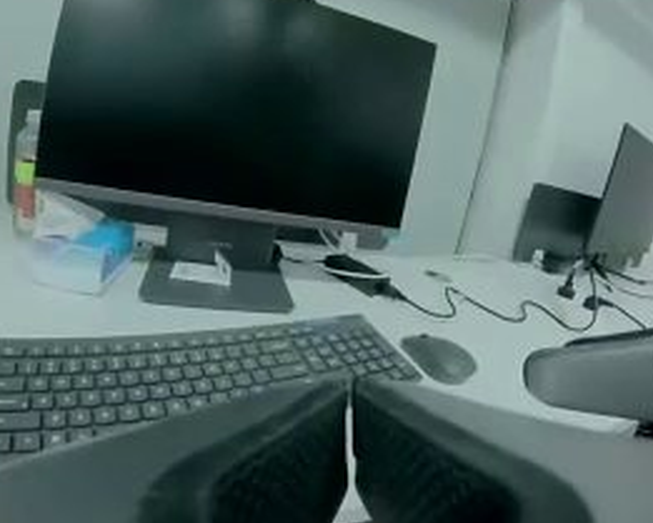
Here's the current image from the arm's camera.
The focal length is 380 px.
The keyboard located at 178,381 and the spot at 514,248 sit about 98.0 centimetres from each other.
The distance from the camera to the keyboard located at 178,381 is 33.0 centimetres.
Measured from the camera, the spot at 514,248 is 102.7 centimetres away.
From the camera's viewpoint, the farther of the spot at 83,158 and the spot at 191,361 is the spot at 83,158.
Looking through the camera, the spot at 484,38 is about 101.8 centimetres away.
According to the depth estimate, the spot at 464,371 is 45.0 centimetres from the camera.
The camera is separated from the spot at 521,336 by 60.0 centimetres.
